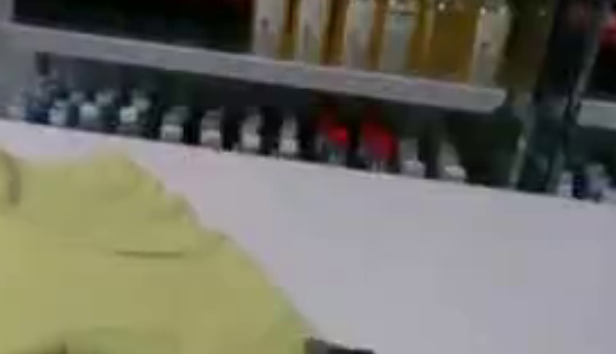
### Give me the depth of the spot at [356, 1].
about 126.8 cm

### Give me the depth of the spot at [275, 203].
about 50.9 cm

### Give me the depth of the spot at [161, 336].
about 32.8 cm

### Give me the depth of the spot at [150, 228].
about 43.4 cm

### Give me the depth of the spot at [465, 243].
about 49.9 cm

### Give me the depth of the spot at [277, 14].
about 127.2 cm

